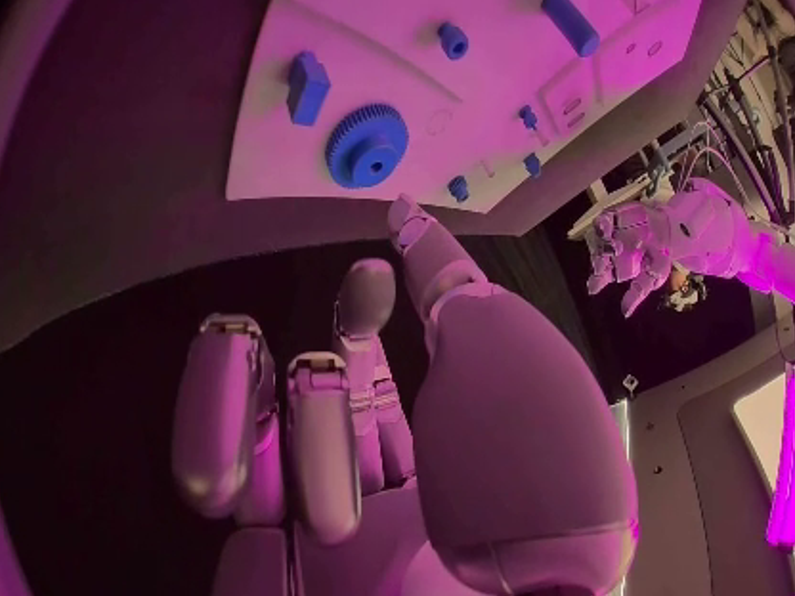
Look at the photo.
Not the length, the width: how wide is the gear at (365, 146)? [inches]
Approximately 2.3 in
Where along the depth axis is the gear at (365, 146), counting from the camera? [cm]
Approximately 14.4 cm
